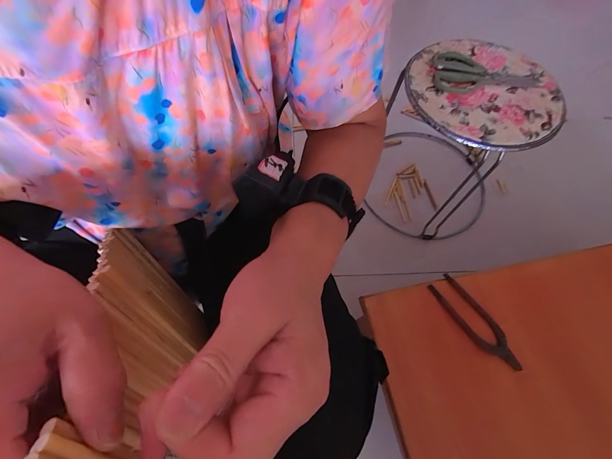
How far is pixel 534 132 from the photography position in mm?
505

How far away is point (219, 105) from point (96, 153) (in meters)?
0.086

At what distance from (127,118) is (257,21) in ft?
0.343

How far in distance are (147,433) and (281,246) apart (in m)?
0.112

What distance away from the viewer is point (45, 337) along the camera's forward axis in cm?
12.4

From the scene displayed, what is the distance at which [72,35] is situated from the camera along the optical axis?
13.9cm

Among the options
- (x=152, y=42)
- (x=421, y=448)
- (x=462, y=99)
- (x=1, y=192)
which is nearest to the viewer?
(x=152, y=42)

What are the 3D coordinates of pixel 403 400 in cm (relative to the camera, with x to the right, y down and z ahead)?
(12.6, 22.2, 38.3)

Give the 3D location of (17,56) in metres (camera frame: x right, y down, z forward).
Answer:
(-0.137, -0.082, 0.139)

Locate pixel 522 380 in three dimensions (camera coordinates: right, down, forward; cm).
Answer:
(29.8, 20.7, 40.5)

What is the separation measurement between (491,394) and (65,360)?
472mm

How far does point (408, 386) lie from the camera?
389mm

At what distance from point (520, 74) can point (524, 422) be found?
59.5cm

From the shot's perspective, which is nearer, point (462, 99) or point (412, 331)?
point (412, 331)

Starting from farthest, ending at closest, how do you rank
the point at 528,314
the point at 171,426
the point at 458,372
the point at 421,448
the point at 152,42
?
the point at 528,314, the point at 458,372, the point at 421,448, the point at 152,42, the point at 171,426

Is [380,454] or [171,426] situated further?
[380,454]

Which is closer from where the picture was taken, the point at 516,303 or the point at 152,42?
the point at 152,42

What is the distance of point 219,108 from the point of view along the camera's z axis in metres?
0.207

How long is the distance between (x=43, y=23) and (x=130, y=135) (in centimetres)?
7.8

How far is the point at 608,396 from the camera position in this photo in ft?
1.305

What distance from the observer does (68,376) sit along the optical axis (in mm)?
123

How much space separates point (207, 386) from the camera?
114 millimetres

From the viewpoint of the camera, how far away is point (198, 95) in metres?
0.198
